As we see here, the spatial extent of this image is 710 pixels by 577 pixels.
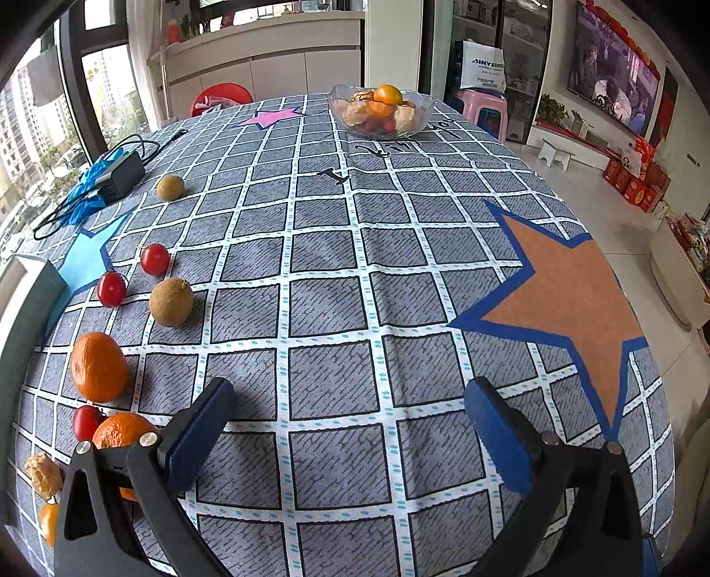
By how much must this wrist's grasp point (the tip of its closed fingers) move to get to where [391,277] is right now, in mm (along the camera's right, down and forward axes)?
(23, -49, 14)

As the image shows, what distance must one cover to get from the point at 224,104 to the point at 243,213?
3.706 ft

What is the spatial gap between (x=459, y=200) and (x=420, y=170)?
5.1 cm

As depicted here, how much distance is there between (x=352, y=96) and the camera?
0.272m

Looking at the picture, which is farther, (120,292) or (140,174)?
(140,174)

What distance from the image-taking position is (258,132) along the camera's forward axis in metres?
0.293

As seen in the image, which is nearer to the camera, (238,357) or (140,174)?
(238,357)

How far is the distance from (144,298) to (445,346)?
0.587 feet

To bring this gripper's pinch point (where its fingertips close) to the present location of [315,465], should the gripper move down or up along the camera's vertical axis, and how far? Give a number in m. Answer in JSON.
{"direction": "down", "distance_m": 0.028}

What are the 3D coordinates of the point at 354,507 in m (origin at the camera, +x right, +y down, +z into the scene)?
(0.002, 0.077, 0.082)

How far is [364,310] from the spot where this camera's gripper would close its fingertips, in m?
0.032

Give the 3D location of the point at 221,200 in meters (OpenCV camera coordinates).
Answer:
(-0.106, -0.085, 0.197)

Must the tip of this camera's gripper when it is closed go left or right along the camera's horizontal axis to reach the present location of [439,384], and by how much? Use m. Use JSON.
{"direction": "right", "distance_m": 0.040}

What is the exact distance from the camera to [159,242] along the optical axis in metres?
0.169

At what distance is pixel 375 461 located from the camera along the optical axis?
93 millimetres

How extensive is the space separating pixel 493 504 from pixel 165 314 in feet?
0.578

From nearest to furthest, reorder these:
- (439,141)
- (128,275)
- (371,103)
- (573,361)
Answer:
1. (573,361)
2. (128,275)
3. (371,103)
4. (439,141)

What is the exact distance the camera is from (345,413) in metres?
0.104

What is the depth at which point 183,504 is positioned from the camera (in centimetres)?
7.6

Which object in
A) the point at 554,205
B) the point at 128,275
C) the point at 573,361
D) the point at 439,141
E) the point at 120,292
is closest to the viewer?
the point at 573,361

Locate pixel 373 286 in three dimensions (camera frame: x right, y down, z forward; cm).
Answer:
(1.3, -0.9, 14.1)

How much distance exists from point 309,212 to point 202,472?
0.165 m

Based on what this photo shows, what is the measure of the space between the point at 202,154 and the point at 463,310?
1.086 ft

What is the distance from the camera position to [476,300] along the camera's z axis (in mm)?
137

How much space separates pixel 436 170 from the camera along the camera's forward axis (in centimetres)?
21.6

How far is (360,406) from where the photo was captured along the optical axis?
0.347 ft

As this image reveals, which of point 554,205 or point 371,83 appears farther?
point 371,83
